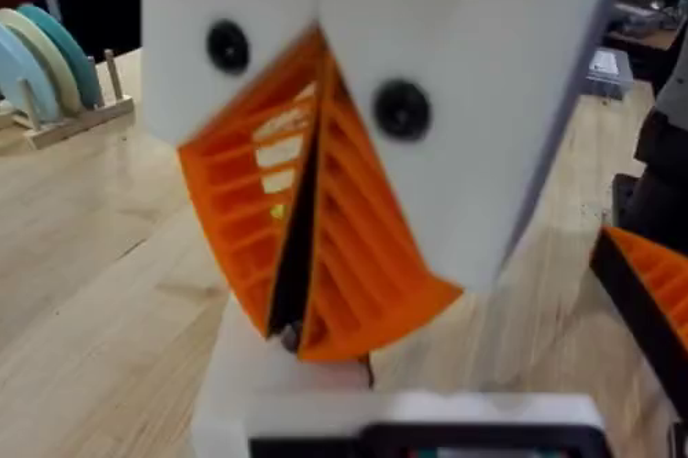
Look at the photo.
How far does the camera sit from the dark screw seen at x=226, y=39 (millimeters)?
114 mm.

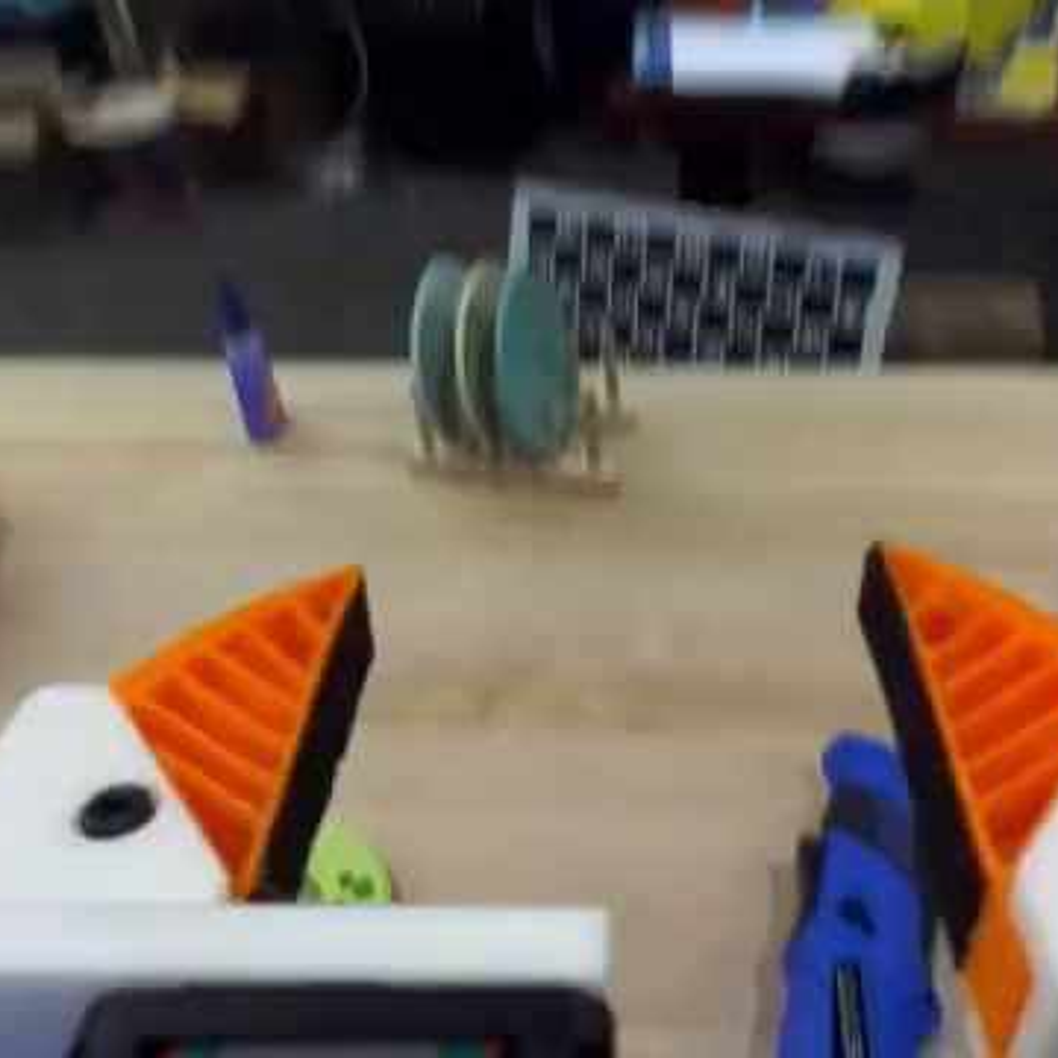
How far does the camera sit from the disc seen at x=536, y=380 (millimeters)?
607 mm.

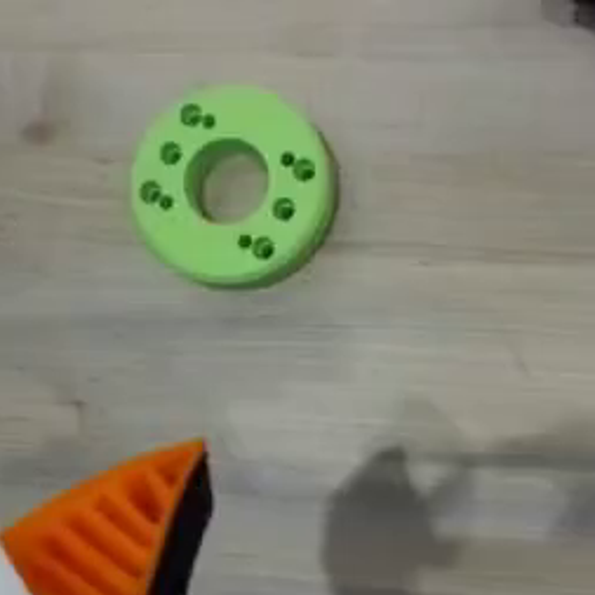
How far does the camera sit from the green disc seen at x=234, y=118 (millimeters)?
378 mm.

